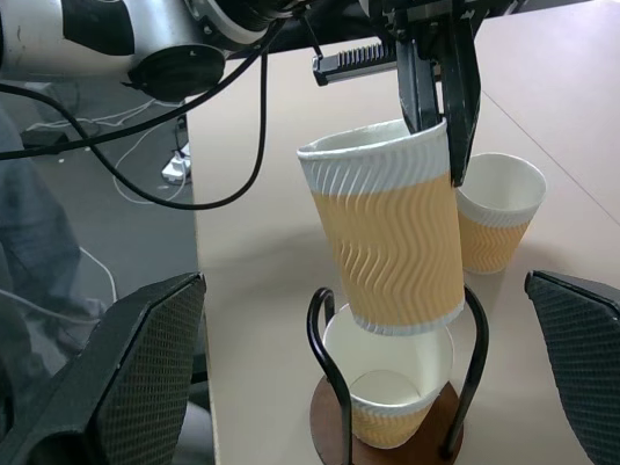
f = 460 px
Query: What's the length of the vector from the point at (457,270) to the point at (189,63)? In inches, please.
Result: 9.3
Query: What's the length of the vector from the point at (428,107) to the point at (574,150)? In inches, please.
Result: 14.8
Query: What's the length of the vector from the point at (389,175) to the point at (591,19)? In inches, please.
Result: 30.2
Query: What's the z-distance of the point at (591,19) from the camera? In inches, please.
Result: 29.0
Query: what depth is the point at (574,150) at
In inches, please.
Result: 19.9
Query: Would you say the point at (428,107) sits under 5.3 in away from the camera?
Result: nope
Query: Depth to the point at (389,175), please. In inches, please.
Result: 7.2
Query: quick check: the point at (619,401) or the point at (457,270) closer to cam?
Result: point at (619,401)
